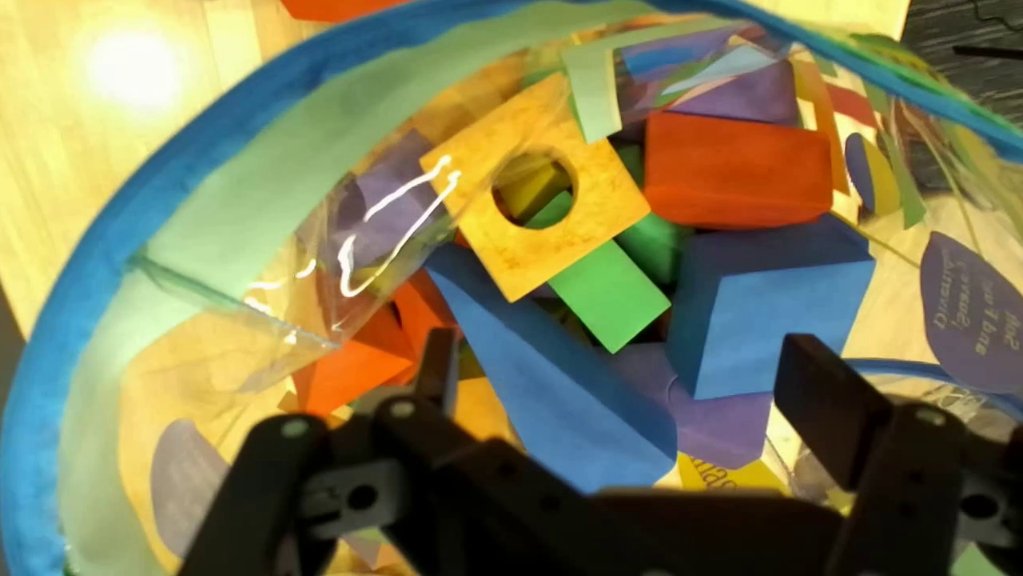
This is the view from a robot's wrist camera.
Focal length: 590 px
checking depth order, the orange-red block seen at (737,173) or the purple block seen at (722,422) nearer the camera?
The orange-red block
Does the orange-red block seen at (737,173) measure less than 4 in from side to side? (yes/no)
Yes
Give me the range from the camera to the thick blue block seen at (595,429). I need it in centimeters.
About 28.1 cm
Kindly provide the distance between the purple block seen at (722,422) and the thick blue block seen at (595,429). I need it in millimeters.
About 73 mm
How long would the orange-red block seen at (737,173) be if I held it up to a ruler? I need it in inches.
About 3.4 in
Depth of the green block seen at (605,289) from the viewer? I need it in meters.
About 0.271 m
